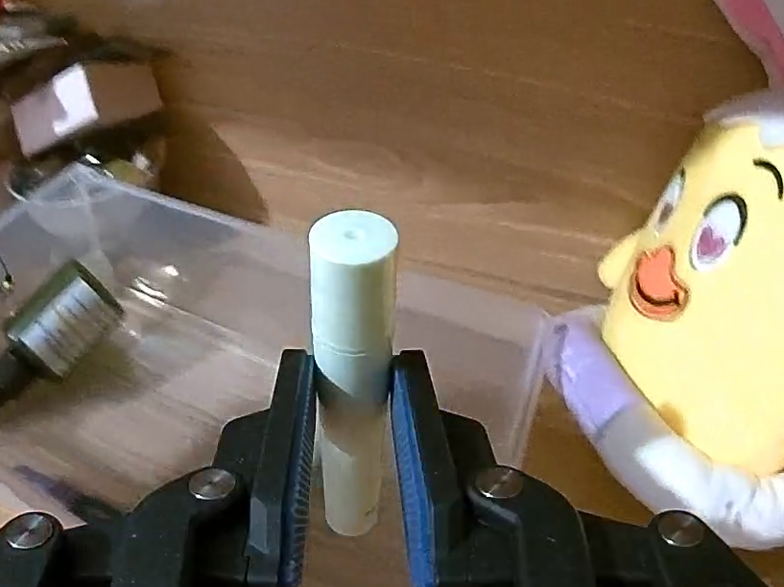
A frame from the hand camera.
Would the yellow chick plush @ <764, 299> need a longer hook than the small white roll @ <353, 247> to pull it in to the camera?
Yes

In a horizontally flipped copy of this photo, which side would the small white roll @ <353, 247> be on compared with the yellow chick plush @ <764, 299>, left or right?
Right

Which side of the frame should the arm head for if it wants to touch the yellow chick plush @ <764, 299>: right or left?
Right

